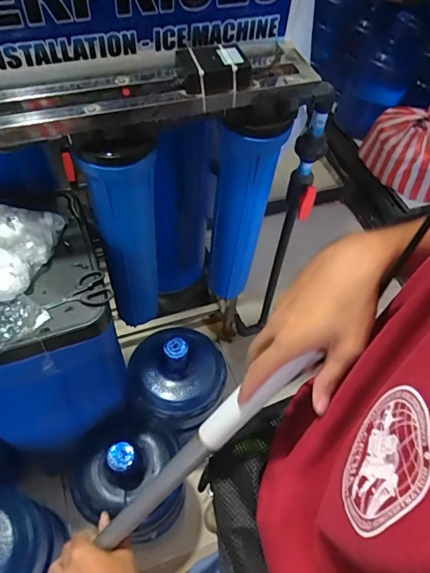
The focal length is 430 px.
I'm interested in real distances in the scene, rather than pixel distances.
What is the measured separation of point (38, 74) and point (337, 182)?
1561 millimetres

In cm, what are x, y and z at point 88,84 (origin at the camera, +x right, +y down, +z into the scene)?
(-18.4, -29.4, 62.9)

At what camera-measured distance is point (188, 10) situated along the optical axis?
621mm

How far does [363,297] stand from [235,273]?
2.256 ft

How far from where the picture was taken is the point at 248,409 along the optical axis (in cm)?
39.6

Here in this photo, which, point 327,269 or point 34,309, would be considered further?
point 34,309

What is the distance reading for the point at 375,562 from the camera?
0.196 metres

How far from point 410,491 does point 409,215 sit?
167.0 centimetres

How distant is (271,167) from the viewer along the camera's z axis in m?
0.772

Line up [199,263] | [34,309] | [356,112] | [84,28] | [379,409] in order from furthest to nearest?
[356,112], [199,263], [34,309], [84,28], [379,409]

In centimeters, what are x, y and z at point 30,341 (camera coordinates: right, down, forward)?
(-27.8, 8.3, 64.8)

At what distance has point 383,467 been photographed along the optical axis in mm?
228

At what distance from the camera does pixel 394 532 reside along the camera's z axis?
0.192 m

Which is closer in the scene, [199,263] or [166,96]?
[166,96]

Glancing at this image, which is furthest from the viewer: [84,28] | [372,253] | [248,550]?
[84,28]

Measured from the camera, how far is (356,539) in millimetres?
217

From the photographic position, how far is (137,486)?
903 mm

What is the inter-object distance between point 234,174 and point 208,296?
793mm

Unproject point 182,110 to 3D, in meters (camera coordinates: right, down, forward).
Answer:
(-0.046, -0.253, 0.616)

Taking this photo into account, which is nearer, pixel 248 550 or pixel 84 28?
pixel 248 550

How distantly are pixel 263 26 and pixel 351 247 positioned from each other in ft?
1.660

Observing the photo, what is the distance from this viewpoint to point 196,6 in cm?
62.2

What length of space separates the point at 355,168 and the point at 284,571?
5.934 ft
